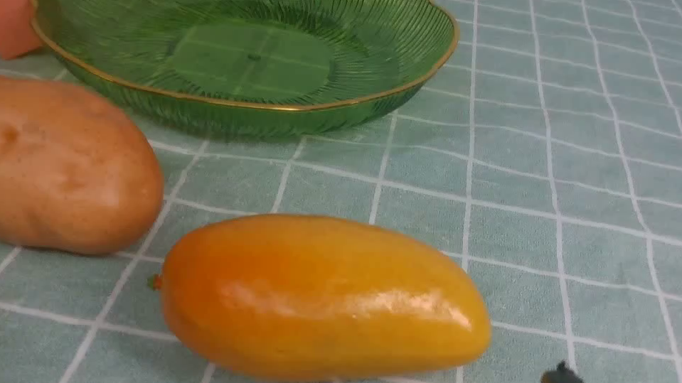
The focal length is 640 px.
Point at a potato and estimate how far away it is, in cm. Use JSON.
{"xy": [35, 159], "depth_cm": 23.9}
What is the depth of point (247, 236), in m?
0.22
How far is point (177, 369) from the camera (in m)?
0.24
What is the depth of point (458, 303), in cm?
22.6
